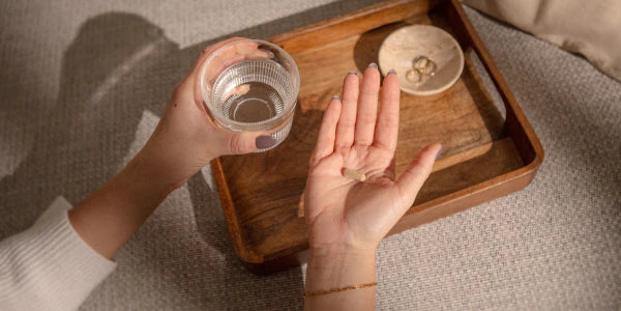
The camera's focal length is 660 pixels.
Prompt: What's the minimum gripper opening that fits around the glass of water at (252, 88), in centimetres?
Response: About 8.9 cm, judging by the image.

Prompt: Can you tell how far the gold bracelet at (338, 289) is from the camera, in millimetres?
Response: It's 555 mm away.

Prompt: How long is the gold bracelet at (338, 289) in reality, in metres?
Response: Around 0.064 m, longest side.

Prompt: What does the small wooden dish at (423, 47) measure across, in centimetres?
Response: About 8.7 cm across.

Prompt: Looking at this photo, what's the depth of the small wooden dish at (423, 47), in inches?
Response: It's roughly 26.9 in from the lens.

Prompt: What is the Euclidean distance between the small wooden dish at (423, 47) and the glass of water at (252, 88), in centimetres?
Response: It comes to 18.9 cm.

